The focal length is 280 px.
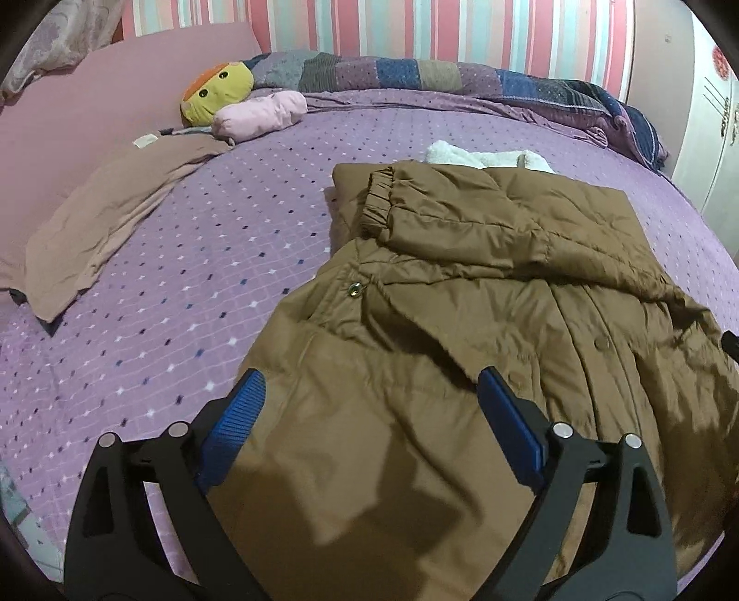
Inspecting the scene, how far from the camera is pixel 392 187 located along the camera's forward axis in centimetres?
27.8

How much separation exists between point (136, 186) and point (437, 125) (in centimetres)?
82.3

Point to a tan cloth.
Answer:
(106, 209)

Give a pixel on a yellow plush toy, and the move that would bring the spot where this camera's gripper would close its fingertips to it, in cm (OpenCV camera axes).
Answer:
[217, 90], offset (-55.3, -78.2, 60.3)

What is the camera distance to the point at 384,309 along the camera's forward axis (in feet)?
0.659

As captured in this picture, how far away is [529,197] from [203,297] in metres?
0.377

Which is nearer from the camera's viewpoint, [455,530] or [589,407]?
[455,530]

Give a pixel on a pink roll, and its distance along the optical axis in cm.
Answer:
(258, 115), 66.4 cm

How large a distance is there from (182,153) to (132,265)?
439mm

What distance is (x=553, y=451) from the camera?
0.197 feet

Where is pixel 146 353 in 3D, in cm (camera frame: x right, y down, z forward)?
(-22.9, 5.9, 22.5)

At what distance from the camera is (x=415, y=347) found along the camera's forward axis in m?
0.187

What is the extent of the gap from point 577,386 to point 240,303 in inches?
12.20

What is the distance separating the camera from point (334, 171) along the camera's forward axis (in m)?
0.387

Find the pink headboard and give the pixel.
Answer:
(92, 115)

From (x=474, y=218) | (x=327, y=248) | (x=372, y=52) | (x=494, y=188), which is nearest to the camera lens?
(x=474, y=218)

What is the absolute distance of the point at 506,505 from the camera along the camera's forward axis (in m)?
0.116

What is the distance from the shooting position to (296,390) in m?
0.173

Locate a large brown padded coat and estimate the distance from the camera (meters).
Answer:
(462, 287), 0.242 meters

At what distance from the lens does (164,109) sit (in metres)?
0.684

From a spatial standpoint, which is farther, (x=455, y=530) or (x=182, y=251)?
(x=182, y=251)

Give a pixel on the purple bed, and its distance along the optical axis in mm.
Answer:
(207, 258), 329 mm

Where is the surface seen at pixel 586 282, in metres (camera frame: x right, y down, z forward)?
(0.222, -0.014, 0.233)
